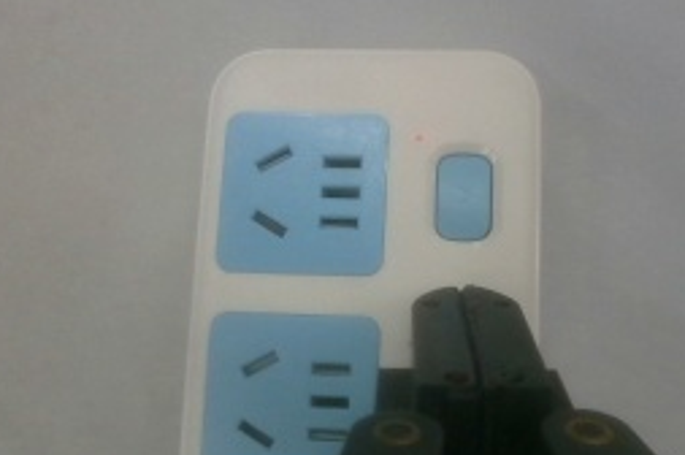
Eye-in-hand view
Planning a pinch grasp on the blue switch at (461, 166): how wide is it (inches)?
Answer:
0.4in wide.
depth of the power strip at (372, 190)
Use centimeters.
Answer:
12.0cm or so.
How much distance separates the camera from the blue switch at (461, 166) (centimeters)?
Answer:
Approximately 12.1cm.
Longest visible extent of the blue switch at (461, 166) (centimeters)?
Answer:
Around 1.7cm, longest side.
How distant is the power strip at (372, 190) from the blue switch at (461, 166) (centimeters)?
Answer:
Roughly 1.9cm in a straight line.
